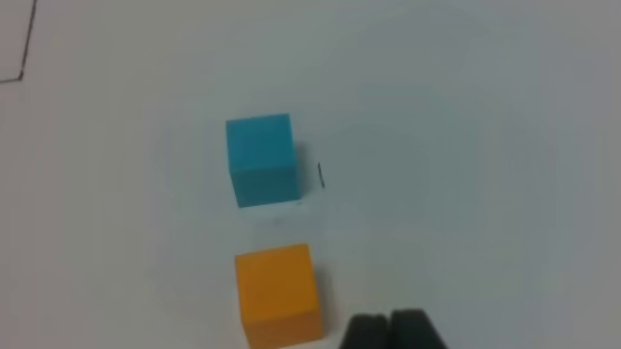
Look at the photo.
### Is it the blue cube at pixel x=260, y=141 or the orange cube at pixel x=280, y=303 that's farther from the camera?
blue cube

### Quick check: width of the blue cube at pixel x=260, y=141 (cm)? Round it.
4

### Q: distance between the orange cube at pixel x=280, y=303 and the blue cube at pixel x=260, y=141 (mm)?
110

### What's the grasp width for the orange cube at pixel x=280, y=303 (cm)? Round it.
4

